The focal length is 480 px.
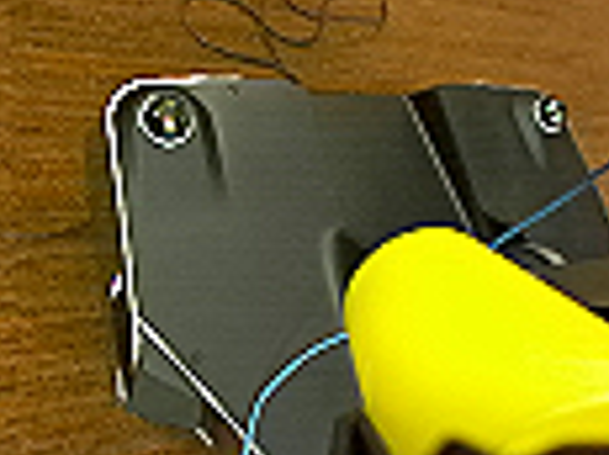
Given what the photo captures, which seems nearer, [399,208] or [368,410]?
[368,410]

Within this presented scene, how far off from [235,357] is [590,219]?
0.534 meters

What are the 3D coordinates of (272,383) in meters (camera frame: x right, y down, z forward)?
(-0.028, 0.138, 0.424)

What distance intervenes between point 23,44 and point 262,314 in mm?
590

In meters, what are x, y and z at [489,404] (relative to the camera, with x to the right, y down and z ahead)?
(0.039, 0.037, 0.102)

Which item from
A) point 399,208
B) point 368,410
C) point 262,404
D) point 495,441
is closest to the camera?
point 495,441

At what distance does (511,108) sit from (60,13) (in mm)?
706

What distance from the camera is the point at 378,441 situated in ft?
0.410

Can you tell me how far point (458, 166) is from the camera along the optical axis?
62.6 centimetres

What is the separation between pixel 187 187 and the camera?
0.474m

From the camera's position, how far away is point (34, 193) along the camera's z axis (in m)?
0.656

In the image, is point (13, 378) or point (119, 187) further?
point (13, 378)

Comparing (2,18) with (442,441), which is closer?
(442,441)

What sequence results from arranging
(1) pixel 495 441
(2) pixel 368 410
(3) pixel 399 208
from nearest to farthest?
(1) pixel 495 441 < (2) pixel 368 410 < (3) pixel 399 208

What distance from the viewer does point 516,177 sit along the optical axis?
64.7 centimetres

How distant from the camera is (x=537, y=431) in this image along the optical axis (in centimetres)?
9.2

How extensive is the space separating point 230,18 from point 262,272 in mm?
564

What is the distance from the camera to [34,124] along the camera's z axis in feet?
2.253

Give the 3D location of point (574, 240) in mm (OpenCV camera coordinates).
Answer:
(359, 18, 645)

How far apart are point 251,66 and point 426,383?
795 mm

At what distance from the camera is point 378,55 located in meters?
0.915

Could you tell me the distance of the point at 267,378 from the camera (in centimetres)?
43.1

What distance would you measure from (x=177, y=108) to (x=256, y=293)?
20.5 cm
